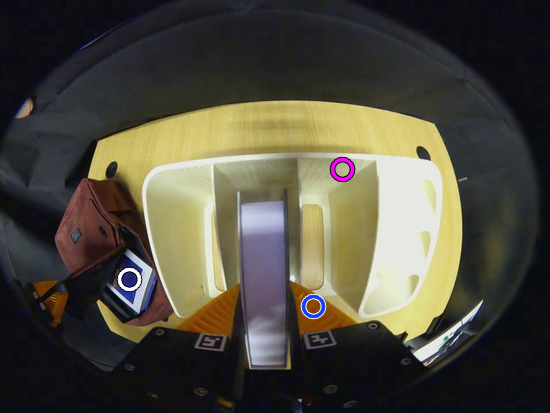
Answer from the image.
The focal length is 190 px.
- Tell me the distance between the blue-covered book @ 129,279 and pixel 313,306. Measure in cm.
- Approximately 39.7 cm.
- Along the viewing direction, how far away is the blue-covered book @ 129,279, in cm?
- Approximately 27.7 cm.
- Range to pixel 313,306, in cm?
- Approximately 10.3 cm.
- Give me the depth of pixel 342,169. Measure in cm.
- Approximately 19.4 cm.
